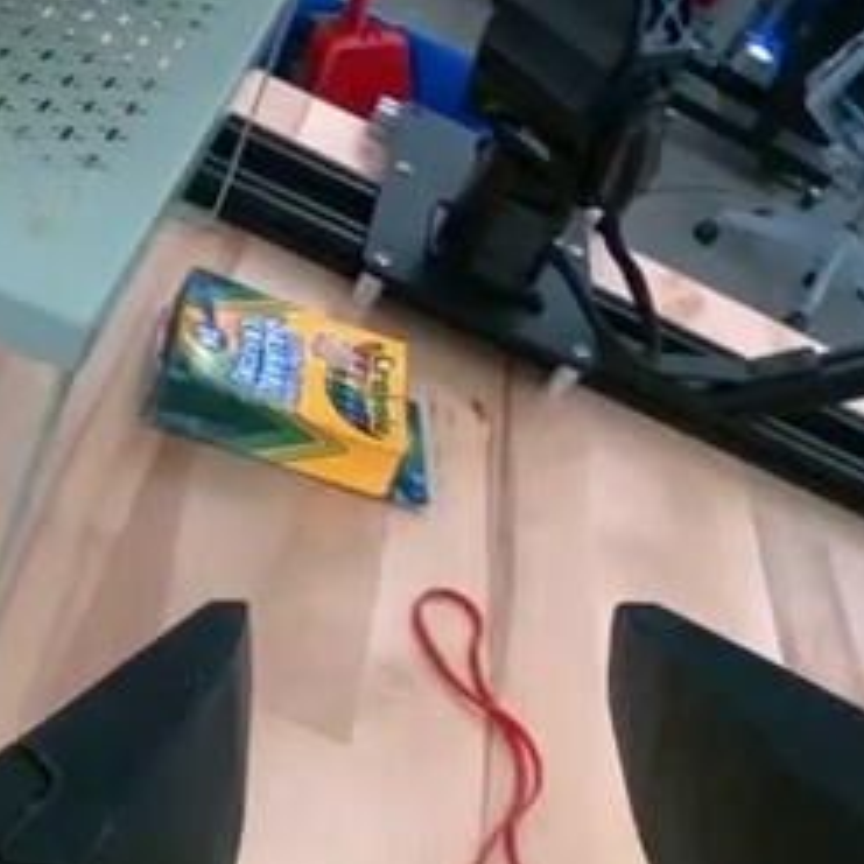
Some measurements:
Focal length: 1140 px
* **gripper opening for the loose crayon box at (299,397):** 101 mm
